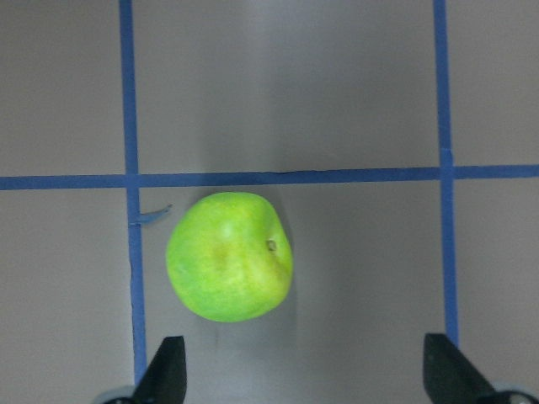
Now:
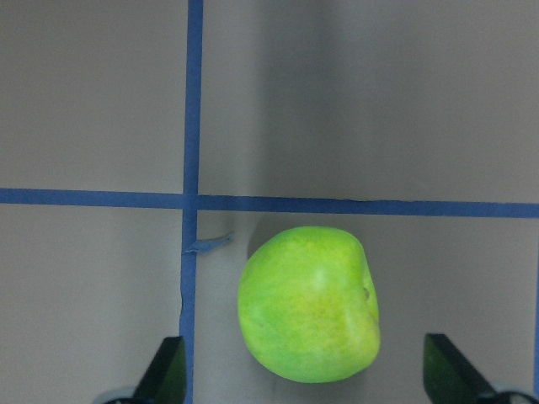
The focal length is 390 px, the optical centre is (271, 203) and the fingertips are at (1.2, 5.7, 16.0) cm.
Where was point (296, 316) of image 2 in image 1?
[205, 261]
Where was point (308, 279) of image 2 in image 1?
[214, 229]
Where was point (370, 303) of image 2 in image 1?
[279, 253]
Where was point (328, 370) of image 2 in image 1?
[237, 307]
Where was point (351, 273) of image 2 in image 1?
[251, 225]
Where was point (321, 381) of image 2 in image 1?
[238, 320]
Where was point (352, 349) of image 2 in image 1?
[253, 286]
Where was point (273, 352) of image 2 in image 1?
[191, 294]
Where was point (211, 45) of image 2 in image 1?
[142, 45]
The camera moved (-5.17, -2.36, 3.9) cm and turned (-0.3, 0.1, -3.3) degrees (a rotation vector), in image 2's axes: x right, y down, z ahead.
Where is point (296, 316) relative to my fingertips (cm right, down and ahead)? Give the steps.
Same point in image 1: (205, 261)
Lens distortion: small
Without the rotation = (205, 261) rotated by (0.3, -0.1, 3.3) degrees = (201, 255)
Parallax in x = 201 - 296 = -95 px
Pixels from centre = 201 - 271 = -70 px
Depth = (focal length × move right - pixels from centre × move ahead) / parallax = (390 × (-5.17) - (-70) × 3.9) / (-95) = (-2016.3 - (-273)) / (-95) = -1743.3 / (-95) = 18.4 cm
Right of the camera = (x - centre x) × depth / focal length = (296 - 271) × 18.4 / 390 = 1.2 cm
Down from the camera = (y - centre y) × depth / focal length = (316 - 203) × 18.4 / 390 = 5.3 cm
Offset = (right, down, depth) - fingertips = (1.2, 5.3, 18.4) - (1.2, 5.7, 16.0) = (0.0, -0.4, 2.4) cm
Between the fingers? no
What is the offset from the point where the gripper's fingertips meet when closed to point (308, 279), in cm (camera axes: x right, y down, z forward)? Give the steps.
Same point in image 1: (214, 229)
Lens distortion: small
Without the rotation = (214, 229) rotated by (0.3, -0.1, 3.3) degrees = (212, 224)
Parallax in x = 212 - 308 = -96 px
Pixels from centre = 212 - 271 = -59 px
Depth = (focal length × move right - pixels from centre × move ahead) / parallax = (390 × (-5.17) - (-59) × 3.9) / (-96) = (-2016.3 - (-230.1)) / (-96) = -1786.2 / (-96) = 18.6 cm
Right of the camera = (x - centre x) × depth / focal length = (308 - 271) × 18.6 / 390 = 1.8 cm
Down from the camera = (y - centre y) × depth / focal length = (279 - 203) × 18.6 / 390 = 3.6 cm
Offset = (right, down, depth) - fingertips = (1.8, 3.6, 18.6) - (1.2, 5.7, 16.0) = (0.6, -2.1, 2.6) cm
Between the fingers? no
